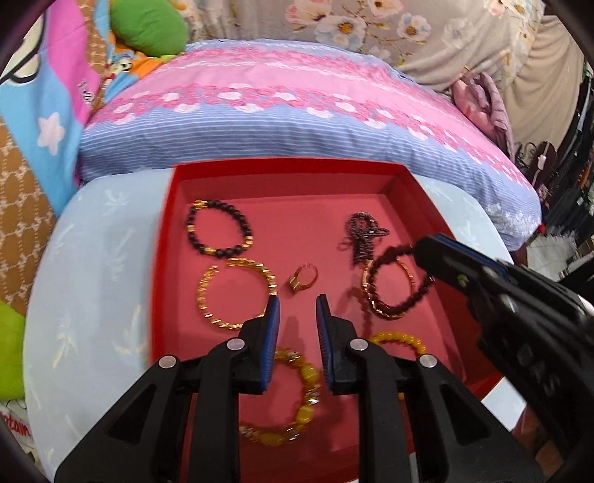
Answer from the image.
- d(pixel [132, 206], the shallow red box at [164, 260]): 121 millimetres
